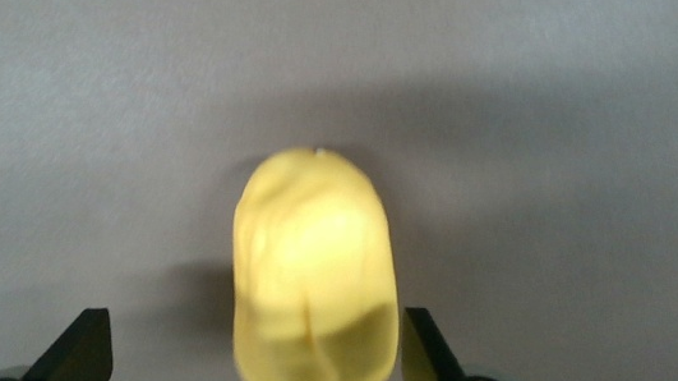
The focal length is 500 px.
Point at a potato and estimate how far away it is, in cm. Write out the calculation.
Location: (314, 276)
Endpoints: (235, 287), (395, 287)
Apparent size = 395 - 235 = 160 px
True size ≈ 4.9 cm
Depth = focal length · true size / apparent size = 500 · 4.9 / 160 = 15.3 cm
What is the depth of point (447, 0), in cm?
18.5
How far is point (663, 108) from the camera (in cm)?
18.5
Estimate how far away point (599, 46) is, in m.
0.18
